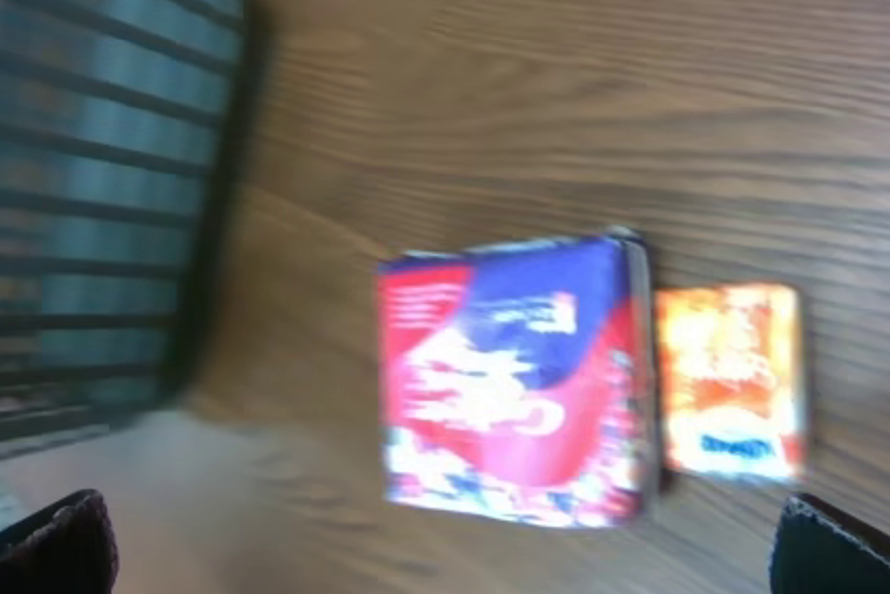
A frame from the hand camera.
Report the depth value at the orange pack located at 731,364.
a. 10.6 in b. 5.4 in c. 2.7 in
a. 10.6 in
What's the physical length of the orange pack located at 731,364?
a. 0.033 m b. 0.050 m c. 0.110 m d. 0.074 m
d. 0.074 m
